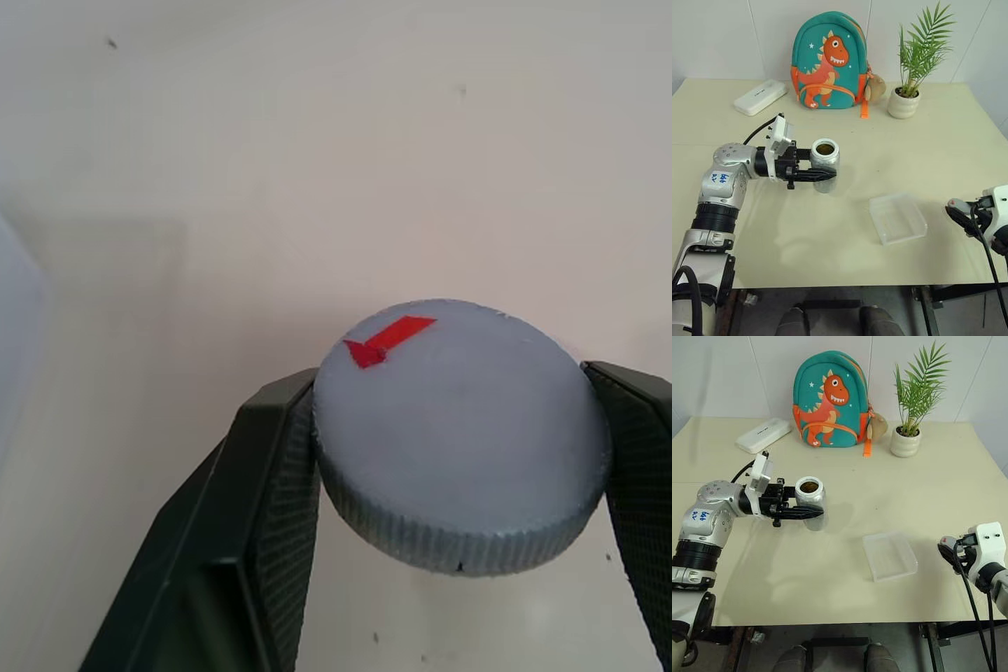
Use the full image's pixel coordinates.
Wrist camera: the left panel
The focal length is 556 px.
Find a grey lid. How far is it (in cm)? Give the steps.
Location: (462, 432)
Opposite edges: (315, 438), (608, 438)
Apparent span = 608 - 315 = 293 px
Physical span: about 4.5 cm
Depth = focal length * physical span / apparent span = 556 * 4.5 / 293 = 8.5 cm
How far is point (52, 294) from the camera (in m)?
0.16
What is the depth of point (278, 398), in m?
0.08
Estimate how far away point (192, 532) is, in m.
0.06
